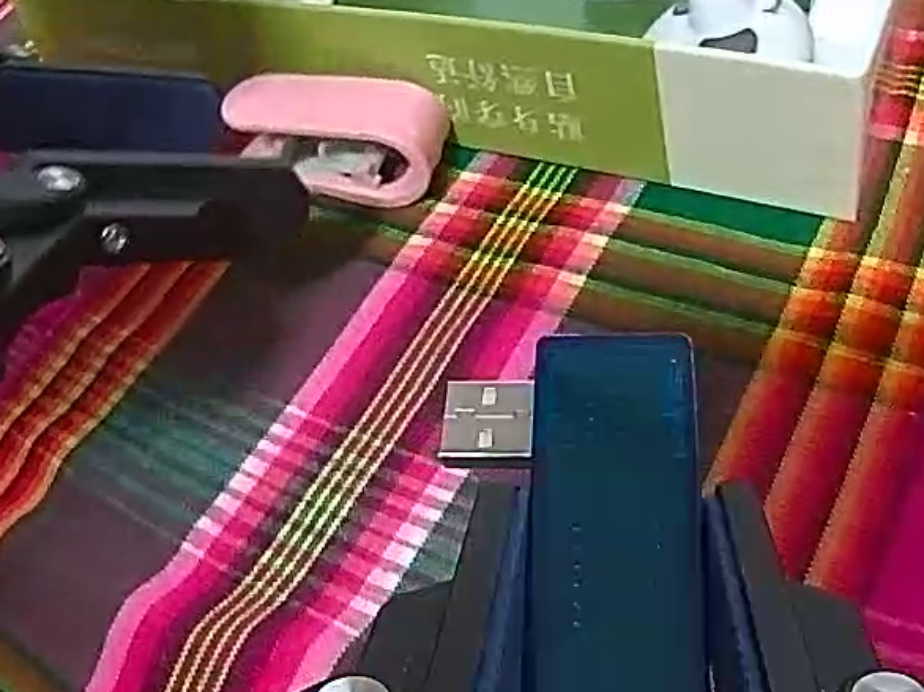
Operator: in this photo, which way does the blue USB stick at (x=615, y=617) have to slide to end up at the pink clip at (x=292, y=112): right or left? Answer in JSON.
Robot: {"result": "left"}
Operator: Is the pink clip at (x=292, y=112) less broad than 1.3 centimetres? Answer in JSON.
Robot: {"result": false}
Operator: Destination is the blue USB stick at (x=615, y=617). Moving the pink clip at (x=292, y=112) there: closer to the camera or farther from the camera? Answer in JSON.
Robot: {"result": "closer"}
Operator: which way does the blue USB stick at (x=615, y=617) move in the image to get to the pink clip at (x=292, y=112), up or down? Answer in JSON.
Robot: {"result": "up"}
